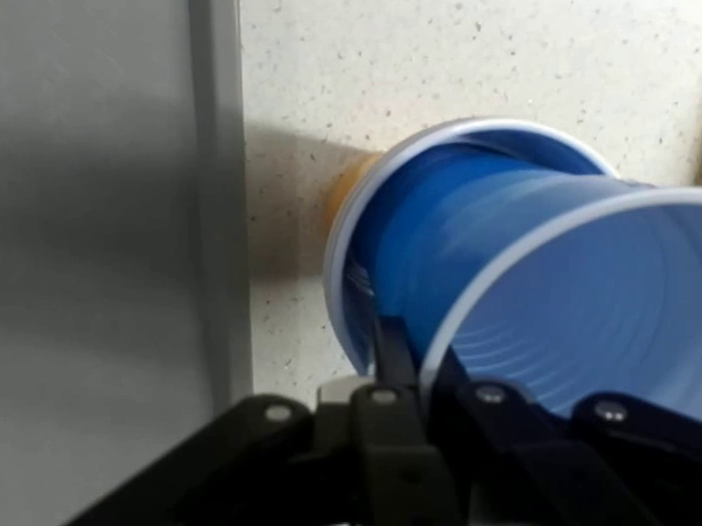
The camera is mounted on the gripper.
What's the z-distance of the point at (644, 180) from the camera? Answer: 35.6 cm
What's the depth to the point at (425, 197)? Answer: 20.3 cm
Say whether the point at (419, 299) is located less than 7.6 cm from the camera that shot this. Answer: no
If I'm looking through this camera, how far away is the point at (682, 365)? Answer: 19.7 cm
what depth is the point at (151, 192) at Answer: 31.4 cm
